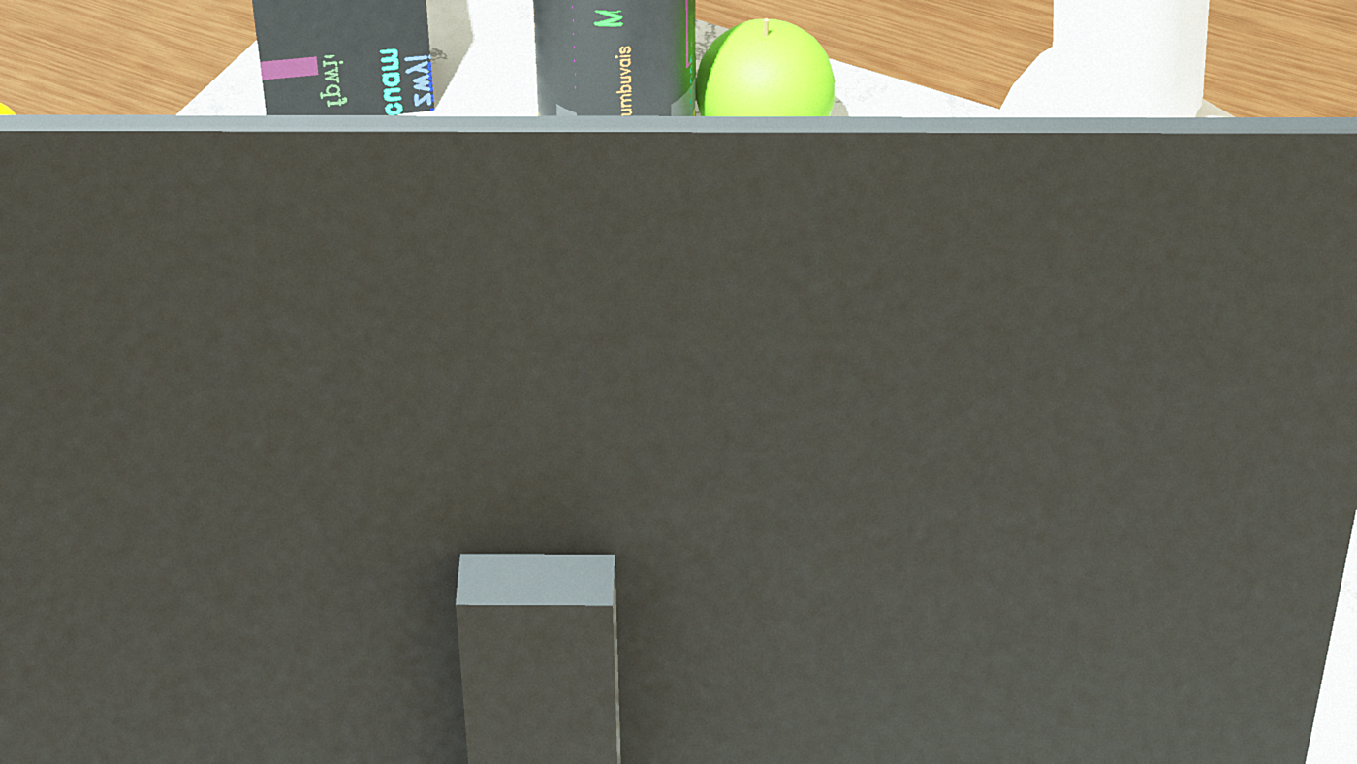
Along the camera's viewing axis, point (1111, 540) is 107 centimeters out.
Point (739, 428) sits 103 centimeters from the camera.
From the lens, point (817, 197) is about 97 centimeters away.
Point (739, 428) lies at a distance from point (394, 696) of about 19 centimeters.
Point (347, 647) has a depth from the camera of 111 centimeters.
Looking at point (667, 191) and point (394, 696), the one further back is point (394, 696).
